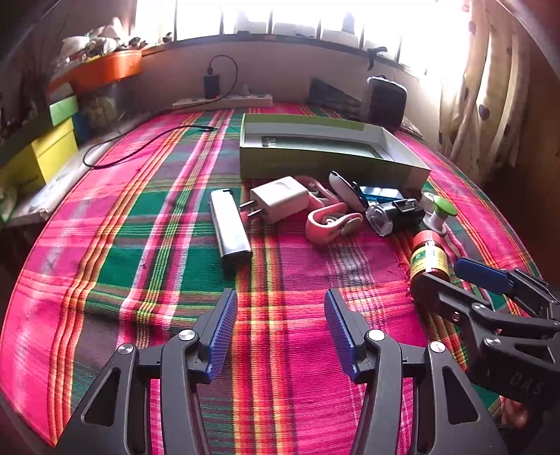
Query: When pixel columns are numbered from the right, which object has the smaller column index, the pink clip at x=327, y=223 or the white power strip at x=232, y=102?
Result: the pink clip
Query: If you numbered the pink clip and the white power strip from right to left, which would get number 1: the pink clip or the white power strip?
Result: the pink clip
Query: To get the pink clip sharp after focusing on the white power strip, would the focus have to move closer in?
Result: yes
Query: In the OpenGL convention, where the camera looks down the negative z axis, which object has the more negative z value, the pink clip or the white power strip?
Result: the white power strip
